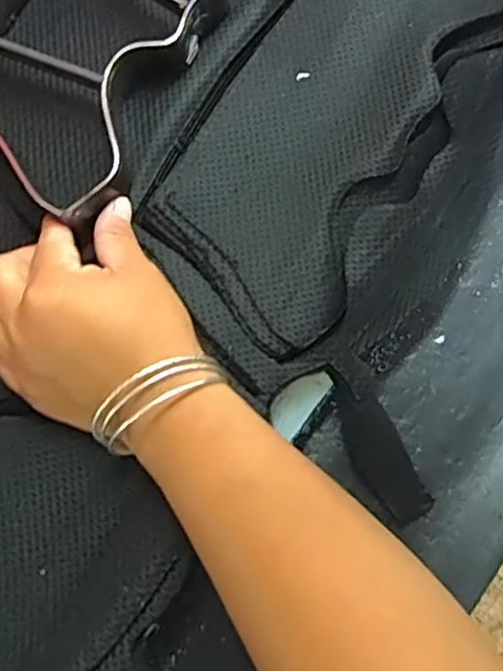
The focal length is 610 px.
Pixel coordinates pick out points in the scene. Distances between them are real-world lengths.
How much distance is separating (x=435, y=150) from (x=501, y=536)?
22.9cm

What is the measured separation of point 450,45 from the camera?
0.34m

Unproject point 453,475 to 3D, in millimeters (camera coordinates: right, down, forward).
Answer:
(126, 83, 377)

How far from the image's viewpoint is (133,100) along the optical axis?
1.181 feet

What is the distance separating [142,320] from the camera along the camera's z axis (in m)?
0.30

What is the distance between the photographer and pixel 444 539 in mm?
366

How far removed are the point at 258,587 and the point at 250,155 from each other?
9.00 inches

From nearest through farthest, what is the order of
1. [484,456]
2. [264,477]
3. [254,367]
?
1. [264,477]
2. [254,367]
3. [484,456]

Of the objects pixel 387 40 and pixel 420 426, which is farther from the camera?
pixel 420 426

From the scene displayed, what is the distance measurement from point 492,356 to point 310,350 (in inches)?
5.24

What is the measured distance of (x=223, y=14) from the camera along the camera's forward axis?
1.199ft

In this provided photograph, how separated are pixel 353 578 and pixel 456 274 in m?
0.22

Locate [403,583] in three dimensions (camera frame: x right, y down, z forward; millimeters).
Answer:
(67, 105, 273)

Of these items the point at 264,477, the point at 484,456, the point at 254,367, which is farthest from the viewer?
the point at 484,456

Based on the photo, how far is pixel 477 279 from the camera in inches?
15.66

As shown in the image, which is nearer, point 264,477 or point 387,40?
point 264,477

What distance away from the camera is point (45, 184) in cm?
35.8

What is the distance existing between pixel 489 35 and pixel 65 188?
10.51 inches

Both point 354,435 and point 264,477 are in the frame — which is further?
point 354,435

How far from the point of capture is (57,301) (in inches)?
11.23

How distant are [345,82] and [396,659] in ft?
0.97

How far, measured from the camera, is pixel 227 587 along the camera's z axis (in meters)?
0.29

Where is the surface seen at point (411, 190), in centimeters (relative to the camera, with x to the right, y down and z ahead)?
(9.5, -8.6, 34.2)
